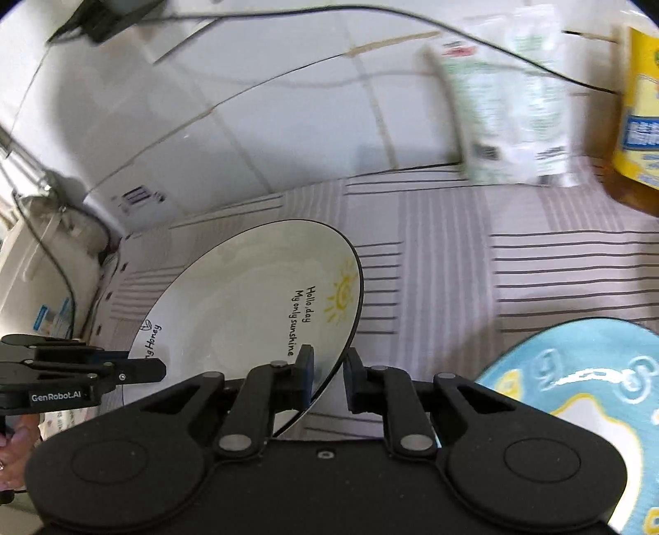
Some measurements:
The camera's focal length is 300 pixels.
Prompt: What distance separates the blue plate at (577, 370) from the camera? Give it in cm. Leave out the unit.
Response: 13.2

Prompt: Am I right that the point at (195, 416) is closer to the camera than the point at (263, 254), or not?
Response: yes

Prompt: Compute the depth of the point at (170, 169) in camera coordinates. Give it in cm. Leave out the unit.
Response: 32.5

